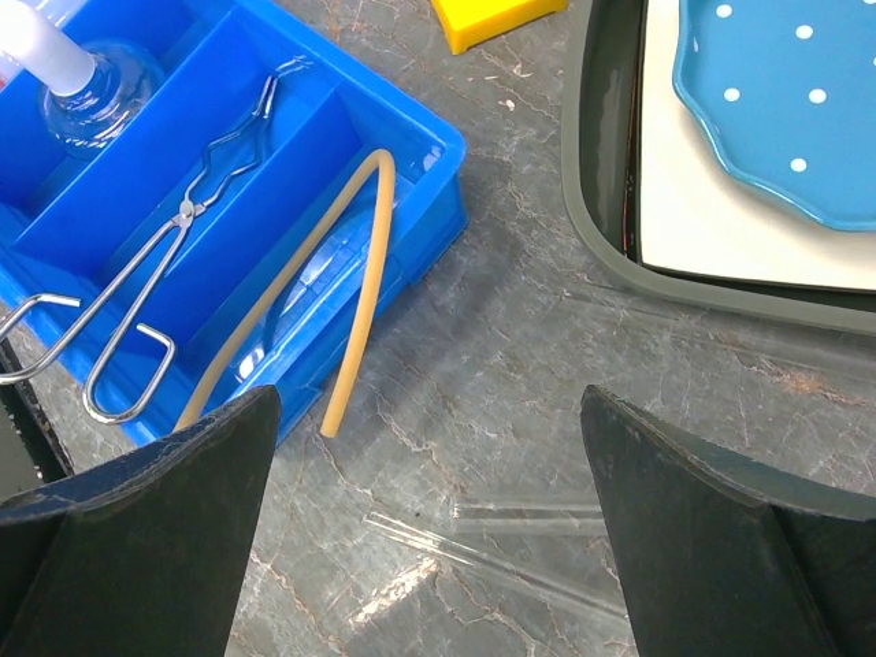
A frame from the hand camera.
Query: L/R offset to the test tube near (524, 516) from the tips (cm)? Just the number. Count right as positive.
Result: 5.0
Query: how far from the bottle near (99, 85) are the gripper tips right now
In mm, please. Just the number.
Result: 283
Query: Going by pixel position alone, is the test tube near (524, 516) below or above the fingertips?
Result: below
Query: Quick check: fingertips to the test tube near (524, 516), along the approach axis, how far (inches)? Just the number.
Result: 1.1
